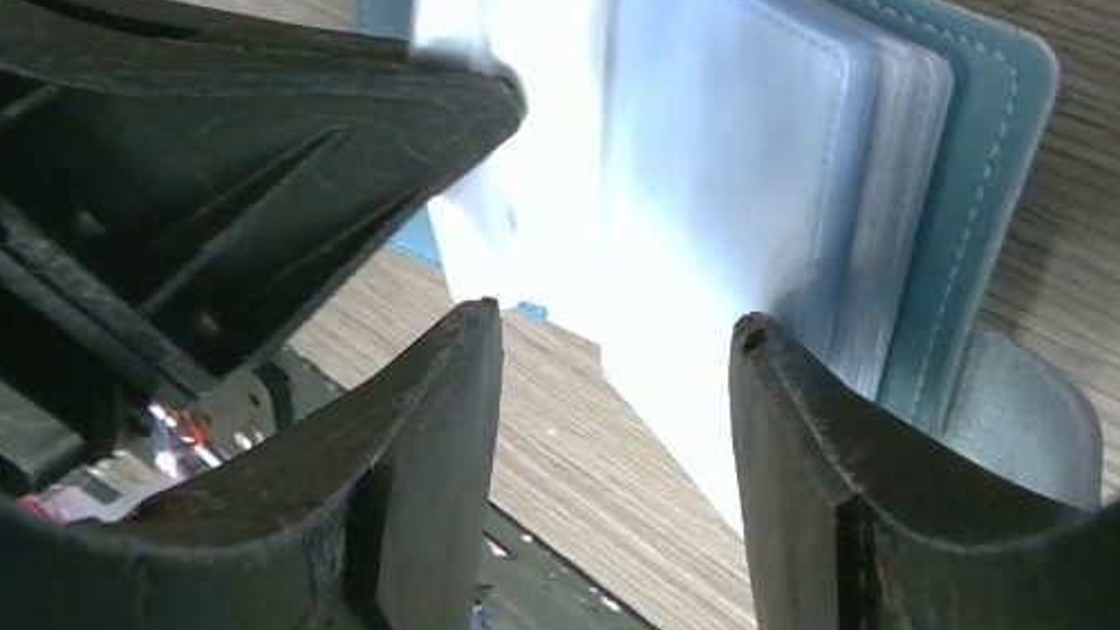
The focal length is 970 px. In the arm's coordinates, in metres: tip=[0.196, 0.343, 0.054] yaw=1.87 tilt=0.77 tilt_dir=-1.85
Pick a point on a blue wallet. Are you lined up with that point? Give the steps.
Blue wallet: at (962, 382)
Going straight down, the gripper lands at: (687, 280)
Gap right in the picture ≈ 0.046 m
Gap up in the picture ≈ -0.004 m
Picture right, in the arm's axes = (cos(yaw), sin(yaw)) = (cos(1.87), sin(1.87)) = (-0.295, 0.956)
Picture up, in the arm's axes = (-sin(yaw), cos(yaw)) = (-0.956, -0.295)
Move = gap right × picture right + gap up × picture up = 0.046 × (-0.295, 0.956) + (-0.004) × (-0.956, -0.295) = (-0.010, 0.045) m
Goal = tip + move = (0.196, 0.343) + (-0.010, 0.045) = (0.186, 0.388) m
Length of the move = √((-0.010)² + 0.045²) = 0.046 m
Lined up (within 0.02 m)? 0.046 ≥ 0.02, so no
